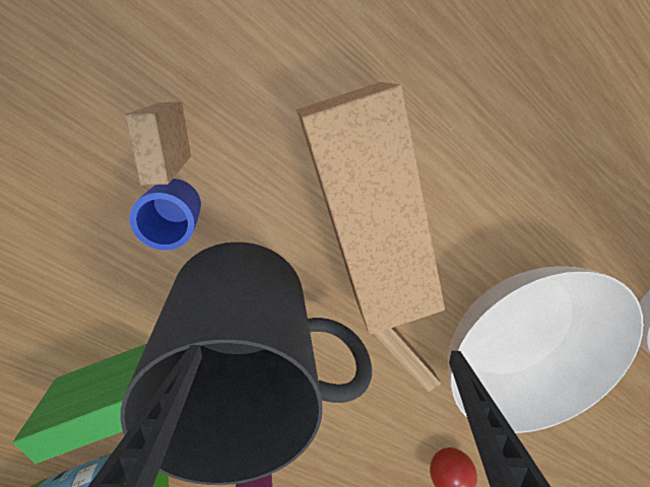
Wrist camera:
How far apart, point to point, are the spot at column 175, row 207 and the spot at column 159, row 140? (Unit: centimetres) 8 cm
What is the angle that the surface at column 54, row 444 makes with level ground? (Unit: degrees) 0 deg
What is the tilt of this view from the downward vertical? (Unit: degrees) 25 deg
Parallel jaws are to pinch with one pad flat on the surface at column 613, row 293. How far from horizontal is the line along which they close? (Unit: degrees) 25 deg
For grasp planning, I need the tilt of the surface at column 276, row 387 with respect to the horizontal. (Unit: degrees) 90 deg
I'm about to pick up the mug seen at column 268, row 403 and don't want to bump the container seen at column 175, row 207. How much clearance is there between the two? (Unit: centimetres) 2 cm
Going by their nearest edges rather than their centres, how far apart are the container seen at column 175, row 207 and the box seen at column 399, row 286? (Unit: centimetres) 7 cm
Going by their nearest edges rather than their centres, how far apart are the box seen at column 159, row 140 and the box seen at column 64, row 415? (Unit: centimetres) 14 cm
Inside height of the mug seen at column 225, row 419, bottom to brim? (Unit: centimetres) 10 cm
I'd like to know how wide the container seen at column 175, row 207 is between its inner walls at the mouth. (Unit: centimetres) 3 cm
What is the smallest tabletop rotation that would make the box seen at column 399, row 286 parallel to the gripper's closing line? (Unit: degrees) 72 deg
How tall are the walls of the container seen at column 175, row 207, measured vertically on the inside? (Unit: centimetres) 3 cm
